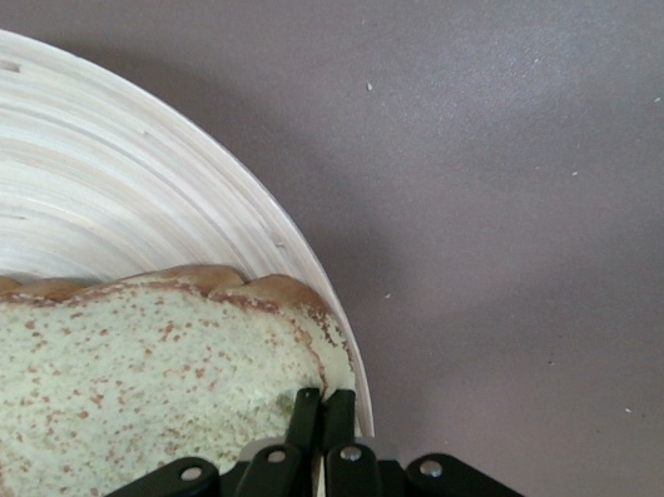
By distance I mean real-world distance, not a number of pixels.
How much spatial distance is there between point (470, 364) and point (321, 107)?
0.424ft

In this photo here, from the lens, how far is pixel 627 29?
0.637 feet

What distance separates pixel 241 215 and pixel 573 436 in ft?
0.588

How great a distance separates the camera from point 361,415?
0.545 ft

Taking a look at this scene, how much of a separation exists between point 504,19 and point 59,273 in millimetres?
204

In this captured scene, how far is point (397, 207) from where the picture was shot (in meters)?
0.205

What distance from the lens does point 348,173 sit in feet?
0.668

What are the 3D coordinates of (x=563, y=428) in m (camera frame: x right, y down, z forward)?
(0.106, 0.083, 0.217)

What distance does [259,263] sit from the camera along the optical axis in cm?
16.9

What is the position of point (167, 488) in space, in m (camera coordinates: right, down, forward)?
(-0.035, 0.052, 0.106)

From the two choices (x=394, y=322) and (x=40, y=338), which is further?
(x=394, y=322)

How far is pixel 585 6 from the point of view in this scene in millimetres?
193

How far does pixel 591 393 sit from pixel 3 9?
298mm

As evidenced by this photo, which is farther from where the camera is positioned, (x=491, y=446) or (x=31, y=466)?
(x=491, y=446)

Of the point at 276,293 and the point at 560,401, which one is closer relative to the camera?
the point at 276,293

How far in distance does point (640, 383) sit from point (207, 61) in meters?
0.237

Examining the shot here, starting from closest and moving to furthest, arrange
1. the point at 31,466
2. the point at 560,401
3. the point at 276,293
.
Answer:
the point at 276,293 → the point at 31,466 → the point at 560,401

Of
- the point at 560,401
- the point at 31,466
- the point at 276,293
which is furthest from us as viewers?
the point at 560,401

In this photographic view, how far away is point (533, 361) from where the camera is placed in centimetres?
21.3

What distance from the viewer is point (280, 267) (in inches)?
6.57

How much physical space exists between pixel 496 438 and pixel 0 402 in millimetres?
198

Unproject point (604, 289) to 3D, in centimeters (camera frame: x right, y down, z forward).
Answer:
(12.1, 1.8, 20.8)

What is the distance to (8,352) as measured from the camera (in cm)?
17.3
